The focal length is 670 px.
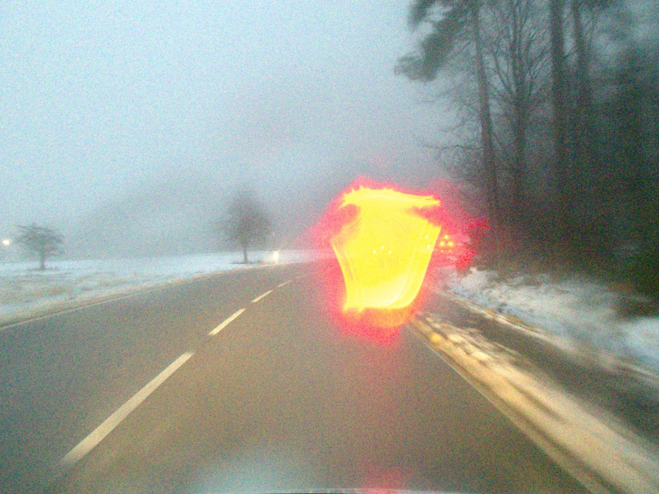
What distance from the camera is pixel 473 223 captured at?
145 ft

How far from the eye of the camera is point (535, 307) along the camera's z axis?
17.6 m

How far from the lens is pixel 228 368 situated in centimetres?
813

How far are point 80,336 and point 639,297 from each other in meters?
11.1

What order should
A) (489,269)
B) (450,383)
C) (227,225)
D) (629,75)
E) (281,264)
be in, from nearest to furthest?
(450,383) → (629,75) → (489,269) → (281,264) → (227,225)

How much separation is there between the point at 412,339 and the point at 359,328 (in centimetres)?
156

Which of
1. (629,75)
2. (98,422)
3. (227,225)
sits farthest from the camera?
(227,225)

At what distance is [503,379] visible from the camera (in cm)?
766

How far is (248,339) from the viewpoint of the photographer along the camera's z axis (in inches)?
404

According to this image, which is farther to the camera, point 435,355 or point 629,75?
point 629,75

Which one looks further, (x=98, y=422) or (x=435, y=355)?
(x=435, y=355)

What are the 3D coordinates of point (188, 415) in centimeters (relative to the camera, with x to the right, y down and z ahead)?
(-126, 143, 587)

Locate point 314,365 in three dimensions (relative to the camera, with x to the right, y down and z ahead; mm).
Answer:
(-193, 1400, 8253)

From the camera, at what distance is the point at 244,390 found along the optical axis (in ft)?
22.5

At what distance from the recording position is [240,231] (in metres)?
57.5

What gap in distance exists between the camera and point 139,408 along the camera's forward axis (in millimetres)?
5928

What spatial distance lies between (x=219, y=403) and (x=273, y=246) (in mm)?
41817

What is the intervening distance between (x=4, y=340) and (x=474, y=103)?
68.7 ft

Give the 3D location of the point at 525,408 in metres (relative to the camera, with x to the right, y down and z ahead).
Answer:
(1.91, 1.50, 6.53)

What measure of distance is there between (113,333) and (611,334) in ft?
28.9

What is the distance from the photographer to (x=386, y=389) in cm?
717

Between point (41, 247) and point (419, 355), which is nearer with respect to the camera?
point (419, 355)

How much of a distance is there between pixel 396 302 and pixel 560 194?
24.1 ft
